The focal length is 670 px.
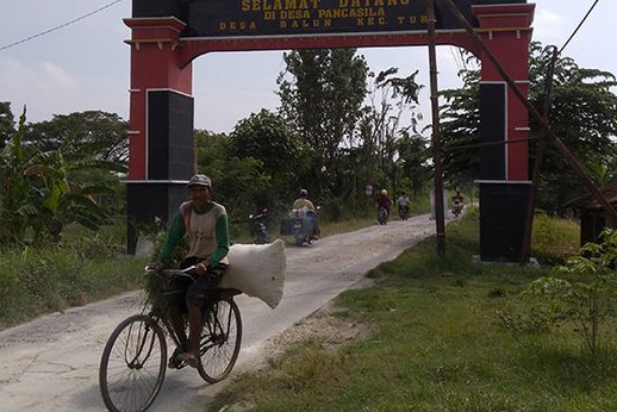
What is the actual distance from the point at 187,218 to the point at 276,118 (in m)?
22.0

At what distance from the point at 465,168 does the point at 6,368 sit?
1450 cm

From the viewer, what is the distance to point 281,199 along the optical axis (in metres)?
26.6

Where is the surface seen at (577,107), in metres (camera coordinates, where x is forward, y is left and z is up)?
(17.97, -7.10, 2.60)

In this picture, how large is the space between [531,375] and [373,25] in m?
11.0

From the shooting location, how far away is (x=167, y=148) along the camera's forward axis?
1487cm

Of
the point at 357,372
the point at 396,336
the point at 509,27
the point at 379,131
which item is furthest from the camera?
the point at 379,131

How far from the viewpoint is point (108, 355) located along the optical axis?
15.0 feet

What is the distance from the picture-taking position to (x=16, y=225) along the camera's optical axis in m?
11.1

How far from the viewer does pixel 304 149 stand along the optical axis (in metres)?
27.9

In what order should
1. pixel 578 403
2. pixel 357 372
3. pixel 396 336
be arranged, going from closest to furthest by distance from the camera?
pixel 578 403 < pixel 357 372 < pixel 396 336

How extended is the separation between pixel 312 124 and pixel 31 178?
67.8ft

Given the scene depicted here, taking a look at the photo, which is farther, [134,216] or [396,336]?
[134,216]

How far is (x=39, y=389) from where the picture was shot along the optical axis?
5.46m

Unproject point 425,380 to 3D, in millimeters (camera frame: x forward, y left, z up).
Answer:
(5246, -906, -1348)

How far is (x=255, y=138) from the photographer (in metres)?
25.9

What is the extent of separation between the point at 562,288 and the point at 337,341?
2479 millimetres

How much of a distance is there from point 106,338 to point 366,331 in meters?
2.88

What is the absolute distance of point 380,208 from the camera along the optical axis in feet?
92.3

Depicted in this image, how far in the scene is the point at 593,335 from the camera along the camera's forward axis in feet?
18.6

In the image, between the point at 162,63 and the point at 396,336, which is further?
the point at 162,63

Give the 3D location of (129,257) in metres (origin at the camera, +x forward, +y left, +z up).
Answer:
(13.75, 3.68, -1.06)

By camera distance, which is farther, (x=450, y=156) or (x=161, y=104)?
(x=450, y=156)
